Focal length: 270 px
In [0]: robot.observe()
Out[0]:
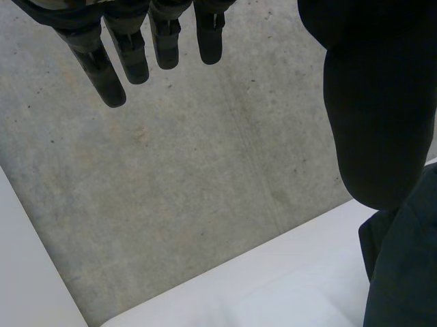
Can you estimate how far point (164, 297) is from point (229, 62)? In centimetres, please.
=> 63.4 cm
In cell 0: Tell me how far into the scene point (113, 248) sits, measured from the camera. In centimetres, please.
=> 68.1 cm
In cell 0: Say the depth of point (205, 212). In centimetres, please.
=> 71.7 cm
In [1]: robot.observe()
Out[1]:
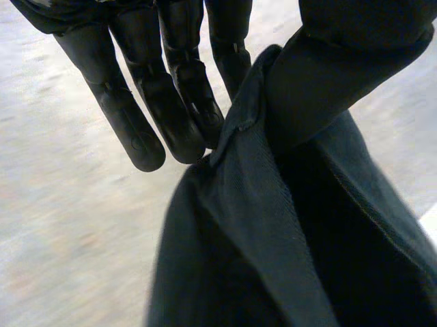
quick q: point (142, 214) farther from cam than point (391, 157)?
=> no
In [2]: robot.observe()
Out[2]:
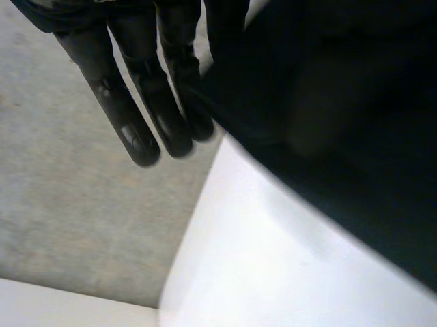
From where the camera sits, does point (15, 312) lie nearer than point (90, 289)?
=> yes
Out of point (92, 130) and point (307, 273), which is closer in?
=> point (307, 273)
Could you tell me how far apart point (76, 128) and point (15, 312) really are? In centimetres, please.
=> 33.4 cm
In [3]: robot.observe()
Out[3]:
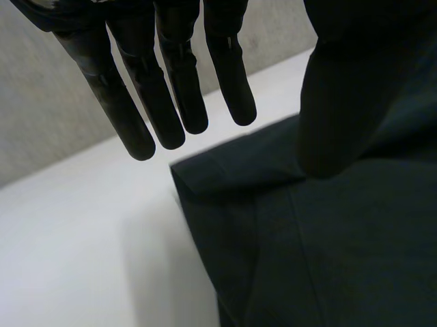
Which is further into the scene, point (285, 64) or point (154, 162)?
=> point (285, 64)
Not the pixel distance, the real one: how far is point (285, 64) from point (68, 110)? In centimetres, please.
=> 54.3 cm
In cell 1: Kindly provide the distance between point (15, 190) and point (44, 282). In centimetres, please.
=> 20.2 cm
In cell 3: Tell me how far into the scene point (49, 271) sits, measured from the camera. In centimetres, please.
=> 33.6 cm
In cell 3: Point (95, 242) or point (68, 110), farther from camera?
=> point (68, 110)
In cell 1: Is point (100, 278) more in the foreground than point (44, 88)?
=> yes
